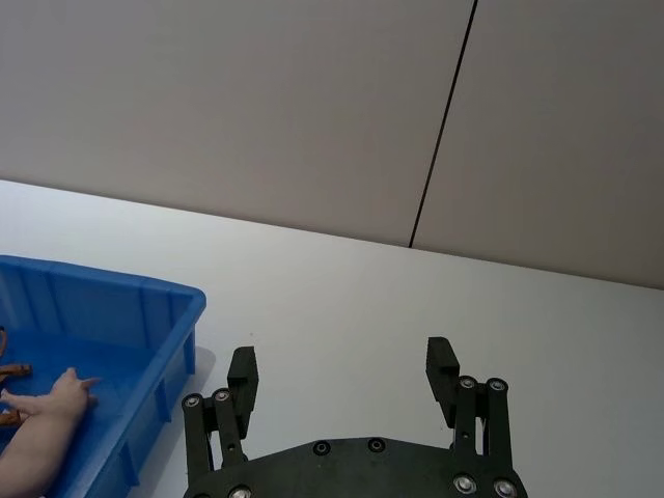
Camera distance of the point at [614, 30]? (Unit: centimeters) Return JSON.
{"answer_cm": 42.6}
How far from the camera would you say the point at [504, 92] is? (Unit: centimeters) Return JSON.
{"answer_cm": 46.9}
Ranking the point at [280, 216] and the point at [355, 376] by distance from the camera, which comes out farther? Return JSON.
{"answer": "point at [280, 216]"}
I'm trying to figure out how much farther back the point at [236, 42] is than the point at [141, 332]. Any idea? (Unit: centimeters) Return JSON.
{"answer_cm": 13.5}
